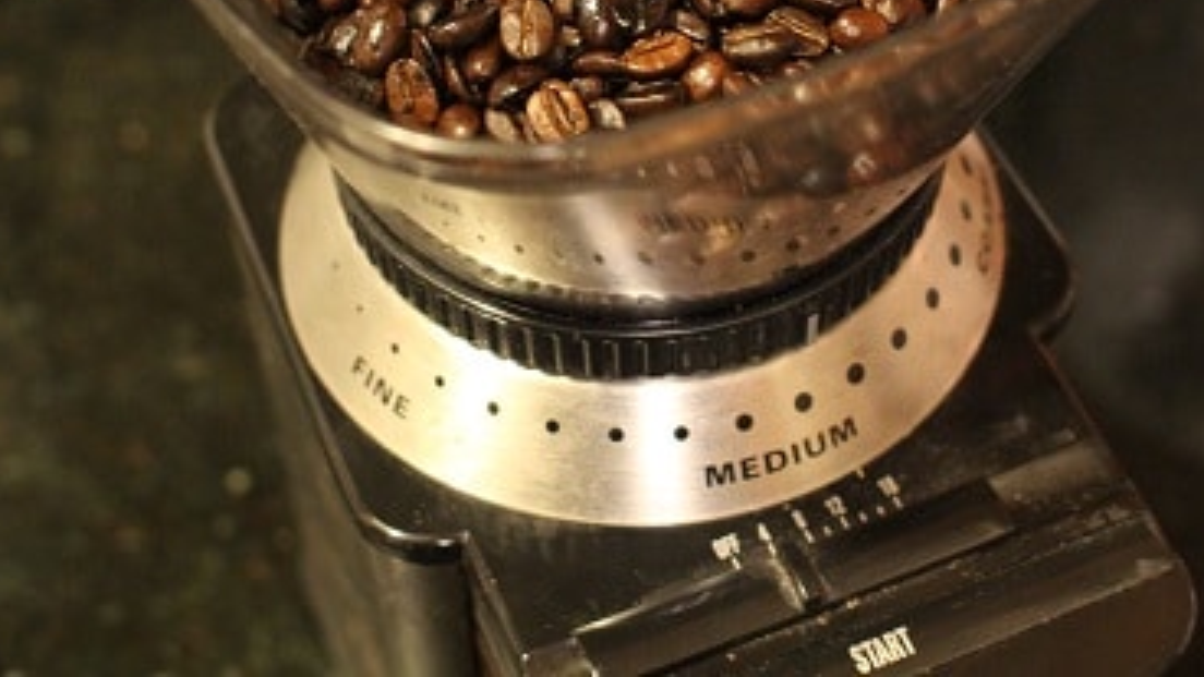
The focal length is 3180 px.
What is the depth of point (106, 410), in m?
0.652
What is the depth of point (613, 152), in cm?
41.8
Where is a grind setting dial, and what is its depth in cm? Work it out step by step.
Pixel: (665, 381)
Edges: (318, 381), (973, 354)
Size in pixels = √((973 − 318)² + (381 − 354)²) = 656 px
True size ≈ 10.0 cm
Depth = focal length × true size ÷ size in pixels = 3180 × 10.0 ÷ 656 = 48.5 cm
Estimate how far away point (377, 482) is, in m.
0.487
